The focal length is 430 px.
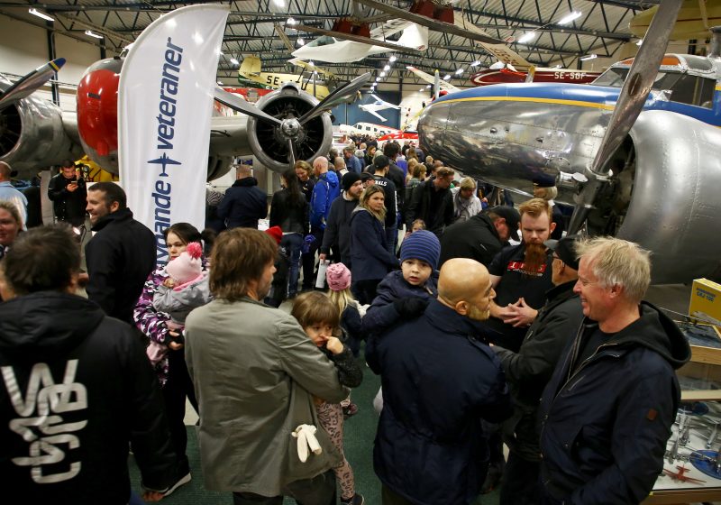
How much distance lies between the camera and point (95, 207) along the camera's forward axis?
2.76 metres

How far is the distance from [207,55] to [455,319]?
155 inches

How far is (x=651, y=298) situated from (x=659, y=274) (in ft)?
2.16

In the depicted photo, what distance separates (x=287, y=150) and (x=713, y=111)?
600cm

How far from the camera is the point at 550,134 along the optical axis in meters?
4.31

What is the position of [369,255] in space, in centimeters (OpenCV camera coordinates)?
(9, 3, 422)

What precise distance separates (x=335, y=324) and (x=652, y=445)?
52.6 inches

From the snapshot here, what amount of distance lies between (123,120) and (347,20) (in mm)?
7401

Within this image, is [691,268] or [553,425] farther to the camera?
[691,268]

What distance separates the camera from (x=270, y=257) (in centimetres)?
183

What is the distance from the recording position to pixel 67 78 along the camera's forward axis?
83.5 ft

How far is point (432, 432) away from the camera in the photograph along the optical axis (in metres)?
1.80

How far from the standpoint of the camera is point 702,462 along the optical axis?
2.31m

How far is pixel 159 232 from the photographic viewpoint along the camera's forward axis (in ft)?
12.9

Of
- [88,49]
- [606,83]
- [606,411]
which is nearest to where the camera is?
[606,411]

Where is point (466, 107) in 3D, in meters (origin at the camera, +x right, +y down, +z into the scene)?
(1.23, -1.68, 5.04)

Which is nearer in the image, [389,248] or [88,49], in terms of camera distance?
[389,248]

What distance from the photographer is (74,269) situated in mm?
1508

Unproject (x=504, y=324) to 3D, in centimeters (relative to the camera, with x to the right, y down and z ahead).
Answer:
(92, 46, 275)

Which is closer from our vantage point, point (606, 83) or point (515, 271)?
point (515, 271)

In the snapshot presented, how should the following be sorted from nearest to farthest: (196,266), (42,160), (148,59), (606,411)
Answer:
1. (606,411)
2. (196,266)
3. (148,59)
4. (42,160)

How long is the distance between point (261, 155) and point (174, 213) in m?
3.74

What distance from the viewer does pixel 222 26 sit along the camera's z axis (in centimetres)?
450
